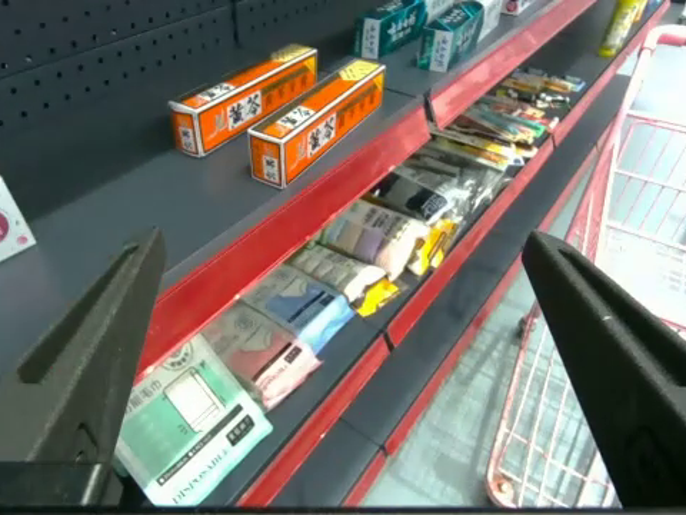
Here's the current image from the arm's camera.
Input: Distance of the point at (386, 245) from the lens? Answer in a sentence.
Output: The point at (386, 245) is at a depth of 88.3 cm.
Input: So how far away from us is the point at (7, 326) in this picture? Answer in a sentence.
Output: The point at (7, 326) appears at a camera distance of 28.7 cm.
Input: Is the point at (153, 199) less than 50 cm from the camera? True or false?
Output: true
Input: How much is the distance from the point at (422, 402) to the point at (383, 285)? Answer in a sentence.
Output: A string stretched from the point at (422, 402) to the point at (383, 285) would measure 45.7 cm.
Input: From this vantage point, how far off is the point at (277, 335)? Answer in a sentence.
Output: The point at (277, 335) appears at a camera distance of 75.1 cm.
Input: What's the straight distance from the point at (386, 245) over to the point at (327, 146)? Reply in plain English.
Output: Straight-line distance, the point at (386, 245) to the point at (327, 146): 46.3 cm.
